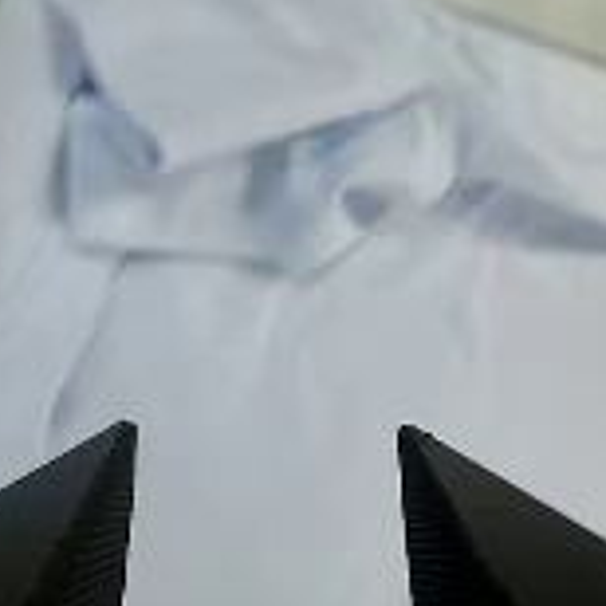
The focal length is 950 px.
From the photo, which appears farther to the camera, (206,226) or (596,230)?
(596,230)

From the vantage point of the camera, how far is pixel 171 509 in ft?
1.21

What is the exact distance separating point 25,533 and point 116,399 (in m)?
0.26

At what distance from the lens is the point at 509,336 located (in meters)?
0.48

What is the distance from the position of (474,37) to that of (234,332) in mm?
171

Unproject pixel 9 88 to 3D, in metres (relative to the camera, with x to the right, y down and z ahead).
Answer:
(-0.090, -0.066, 0.291)

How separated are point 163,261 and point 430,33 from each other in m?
0.16

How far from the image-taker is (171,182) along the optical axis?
1.093 ft

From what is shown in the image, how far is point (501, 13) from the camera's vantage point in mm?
425

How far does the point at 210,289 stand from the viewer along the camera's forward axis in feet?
1.16

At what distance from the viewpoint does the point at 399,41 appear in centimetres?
38.9

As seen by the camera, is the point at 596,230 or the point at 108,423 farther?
the point at 596,230

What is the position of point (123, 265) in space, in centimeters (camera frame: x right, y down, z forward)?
(-6.2, -1.3, 32.9)

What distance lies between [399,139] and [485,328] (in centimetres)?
11.5

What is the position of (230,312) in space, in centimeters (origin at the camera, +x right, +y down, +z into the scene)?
(-2.8, 0.4, 36.4)

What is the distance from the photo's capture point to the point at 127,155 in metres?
0.32

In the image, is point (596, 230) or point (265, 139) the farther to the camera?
point (596, 230)

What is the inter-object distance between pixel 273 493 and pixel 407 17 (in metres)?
0.21

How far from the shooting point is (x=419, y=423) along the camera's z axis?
0.45 metres

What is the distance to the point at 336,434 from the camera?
41.7 cm

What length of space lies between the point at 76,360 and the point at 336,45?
0.512 ft
